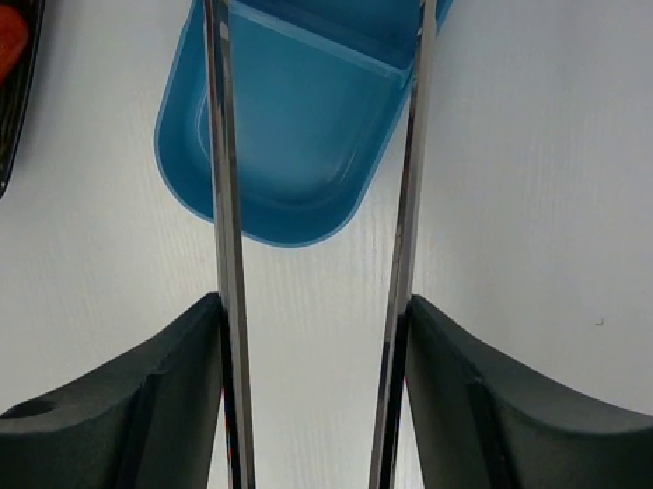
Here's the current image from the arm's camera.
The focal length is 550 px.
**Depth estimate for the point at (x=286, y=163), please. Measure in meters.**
0.293 m

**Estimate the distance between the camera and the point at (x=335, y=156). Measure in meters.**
0.289 m

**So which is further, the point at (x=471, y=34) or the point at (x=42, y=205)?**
the point at (x=42, y=205)

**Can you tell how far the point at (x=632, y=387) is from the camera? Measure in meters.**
0.334 m

